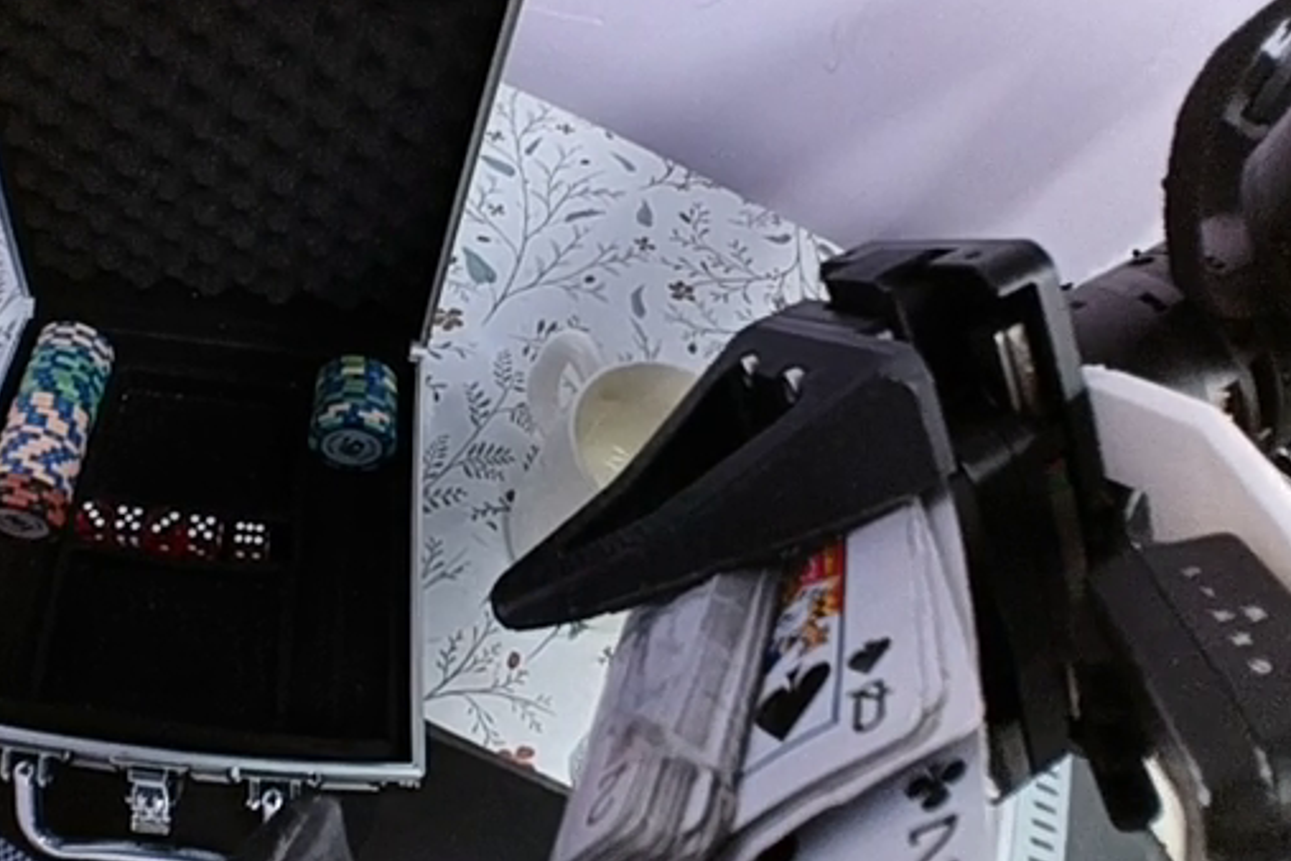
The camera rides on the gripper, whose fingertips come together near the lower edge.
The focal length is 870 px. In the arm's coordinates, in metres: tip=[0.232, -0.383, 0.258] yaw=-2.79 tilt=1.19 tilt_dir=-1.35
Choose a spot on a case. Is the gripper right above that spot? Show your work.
Case: pixel (232, 92)
Spot straight below the gripper: (594, 841)
Error right in the picture ≈ -0.117 m
Error up in the picture ≈ 0.262 m
Picture right, in the arm's axes = (cos(yaw), sin(yaw)) = (cos(-2.79), sin(-2.79)) = (-0.939, -0.344)
Picture up, in the arm's axes = (-sin(yaw), cos(yaw)) = (0.344, -0.939)
Move = error right * picture right + error up * picture up = -0.117 * (-0.939, -0.344) + 0.262 * (0.344, -0.939) = (0.200, -0.206) m
Goal = tip + move = (0.232, -0.383) + (0.200, -0.206) = (0.432, -0.589) m
Distance to move = sqrt(0.200^2 + (-0.206)^2) = 0.287 m
Lined up (within 0.02 m)? 0.287 >= 0.02, so no
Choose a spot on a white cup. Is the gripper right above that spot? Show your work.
White cup: pixel (594, 426)
Spot straight below the gripper: (594, 841)
Error right in the picture ≈ 0.058 m
Error up in the picture ≈ 0.218 m
Picture right, in the arm's axes = (cos(yaw), sin(yaw)) = (cos(-2.79), sin(-2.79)) = (-0.939, -0.344)
Picture up, in the arm's axes = (-sin(yaw), cos(yaw)) = (0.344, -0.939)
Move = error right * picture right + error up * picture up = 0.058 * (-0.939, -0.344) + 0.218 * (0.344, -0.939) = (0.021, -0.225) m
Goal = tip + move = (0.232, -0.383) + (0.021, -0.225) = (0.253, -0.608) m
Distance to move = sqrt(0.021^2 + (-0.225)^2) = 0.226 m
Lined up (within 0.02 m)? 0.226 >= 0.02, so no
